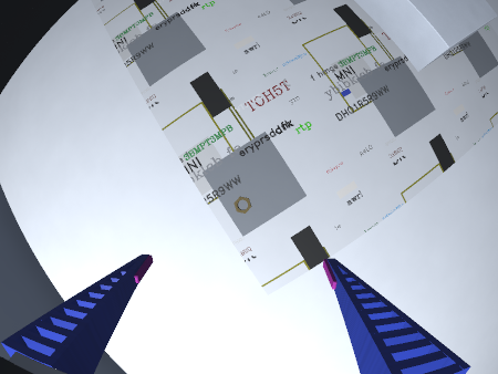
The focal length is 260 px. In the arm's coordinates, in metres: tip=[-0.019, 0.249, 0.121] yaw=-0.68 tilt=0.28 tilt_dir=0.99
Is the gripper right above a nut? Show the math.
Nut: at (240, 210)
Going straight down, the gripper lands at: (247, 234)
Gap right in the picture ~ -0.006 m
Gap up in the picture ~ 0.021 m
Picture right, in the arm's axes = (cos(yaw), sin(yaw)) = (cos(-0.68), sin(-0.68)) = (0.778, -0.629)
Picture up, in the arm's axes = (-sin(yaw), cos(yaw)) = (0.629, 0.778)
Move = gap right * picture right + gap up * picture up = -0.006 * (0.778, -0.629) + 0.021 * (0.629, 0.778) = (0.009, 0.020) m
Target = tip + move = (-0.019, 0.249) + (0.009, 0.020) = (-0.010, 0.269) m
Length of the move = sqrt(0.009**2 + 0.020**2) = 0.022 m
Lined up (within 0.02 m)? 0.022 >= 0.02, so no
